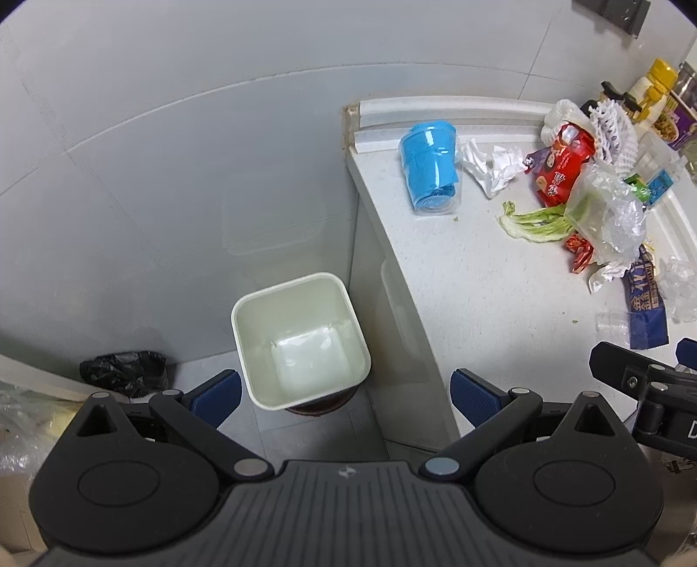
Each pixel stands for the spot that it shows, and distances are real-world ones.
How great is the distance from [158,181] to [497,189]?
0.388m

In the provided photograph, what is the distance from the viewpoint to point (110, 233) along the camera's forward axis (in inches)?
12.96

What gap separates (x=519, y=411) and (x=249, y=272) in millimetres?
521

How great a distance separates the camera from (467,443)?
68 mm

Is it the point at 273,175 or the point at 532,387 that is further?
the point at 273,175

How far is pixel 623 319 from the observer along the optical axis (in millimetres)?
289

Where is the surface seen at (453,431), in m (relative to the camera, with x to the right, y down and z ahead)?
(0.085, 0.117, 0.243)

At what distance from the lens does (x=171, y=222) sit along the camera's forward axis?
36.6 cm

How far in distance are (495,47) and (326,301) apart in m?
0.534

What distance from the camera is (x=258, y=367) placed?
611mm

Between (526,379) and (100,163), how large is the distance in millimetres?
485

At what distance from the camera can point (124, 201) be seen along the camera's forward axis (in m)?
0.299

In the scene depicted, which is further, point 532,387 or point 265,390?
point 265,390

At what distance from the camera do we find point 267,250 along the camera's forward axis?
49.9 centimetres

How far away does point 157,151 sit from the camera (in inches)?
10.46

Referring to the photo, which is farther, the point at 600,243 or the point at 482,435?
the point at 600,243

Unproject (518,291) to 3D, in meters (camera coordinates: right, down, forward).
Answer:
(0.167, -0.001, 0.291)

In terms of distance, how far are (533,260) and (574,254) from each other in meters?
0.072

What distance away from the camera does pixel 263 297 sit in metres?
0.559

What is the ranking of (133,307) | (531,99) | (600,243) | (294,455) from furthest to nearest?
(294,455) → (133,307) → (531,99) → (600,243)

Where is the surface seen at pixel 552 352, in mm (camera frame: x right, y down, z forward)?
(199, 59, 269)

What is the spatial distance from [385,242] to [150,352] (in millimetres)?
709

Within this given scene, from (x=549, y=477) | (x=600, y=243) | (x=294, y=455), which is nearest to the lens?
(x=549, y=477)
